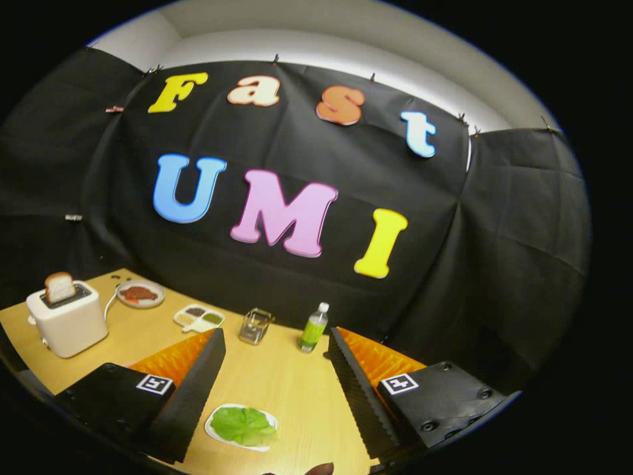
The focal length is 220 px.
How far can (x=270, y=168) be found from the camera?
0.768 meters

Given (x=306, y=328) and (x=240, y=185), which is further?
(x=240, y=185)

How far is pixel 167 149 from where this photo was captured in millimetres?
709

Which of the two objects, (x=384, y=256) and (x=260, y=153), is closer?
(x=260, y=153)

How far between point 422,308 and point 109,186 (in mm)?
1671

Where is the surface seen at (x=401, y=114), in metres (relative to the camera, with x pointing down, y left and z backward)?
(-0.658, -0.430, -0.805)

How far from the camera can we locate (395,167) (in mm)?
817

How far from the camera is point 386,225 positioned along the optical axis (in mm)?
837

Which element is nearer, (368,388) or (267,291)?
(368,388)

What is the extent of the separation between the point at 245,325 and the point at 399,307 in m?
0.670

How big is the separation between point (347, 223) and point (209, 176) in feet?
1.897

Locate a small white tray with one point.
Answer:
(208, 424)

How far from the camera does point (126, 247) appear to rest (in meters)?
0.750

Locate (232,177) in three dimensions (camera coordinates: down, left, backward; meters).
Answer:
(-0.268, 0.315, -0.758)

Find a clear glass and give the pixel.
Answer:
(255,326)

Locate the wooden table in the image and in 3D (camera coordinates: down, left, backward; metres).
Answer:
(276, 379), at (0.432, 0.088, -0.449)

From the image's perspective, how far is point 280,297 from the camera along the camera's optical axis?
830 millimetres

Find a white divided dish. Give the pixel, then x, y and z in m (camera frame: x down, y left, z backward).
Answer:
[200,318], at (0.321, 0.392, -0.617)

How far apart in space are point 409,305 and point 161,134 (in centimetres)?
147.0

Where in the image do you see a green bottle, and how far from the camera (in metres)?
(313, 328), 0.613 metres

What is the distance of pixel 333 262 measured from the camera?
0.833 meters

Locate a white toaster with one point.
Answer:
(66,320)

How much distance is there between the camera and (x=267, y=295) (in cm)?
82.4
